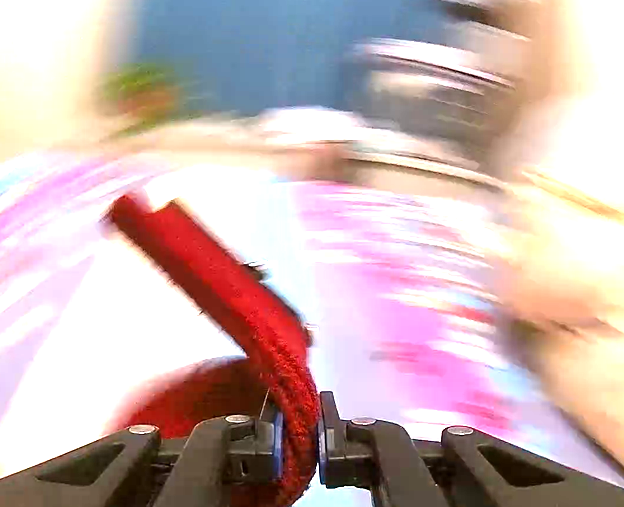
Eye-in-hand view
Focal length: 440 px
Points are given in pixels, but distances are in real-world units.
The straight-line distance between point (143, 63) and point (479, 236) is 162.8 centimetres.
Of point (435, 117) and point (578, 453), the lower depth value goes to point (578, 453).
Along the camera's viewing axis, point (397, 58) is 179.6 centimetres out.
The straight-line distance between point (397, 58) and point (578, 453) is 177.1 centimetres.
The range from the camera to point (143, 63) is 180.5 centimetres.
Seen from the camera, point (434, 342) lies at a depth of 59.1 centimetres.
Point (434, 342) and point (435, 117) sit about 158.3 centimetres from each other.
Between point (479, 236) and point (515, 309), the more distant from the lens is point (479, 236).
